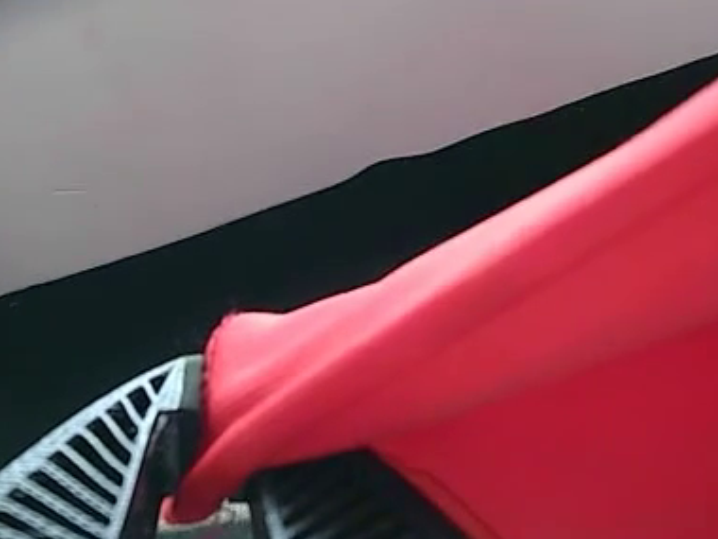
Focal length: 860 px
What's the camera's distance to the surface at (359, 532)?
Depth: 3.8 in.

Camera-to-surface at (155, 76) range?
Its depth is about 24.7 in.

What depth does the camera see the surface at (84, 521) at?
Roughly 3.7 in.

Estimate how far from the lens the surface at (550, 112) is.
Roughly 25.9 in.

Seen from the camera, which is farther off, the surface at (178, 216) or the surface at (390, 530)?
That would be the surface at (178, 216).

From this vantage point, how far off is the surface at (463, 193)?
The camera is 24.6 in from the surface at (463, 193).

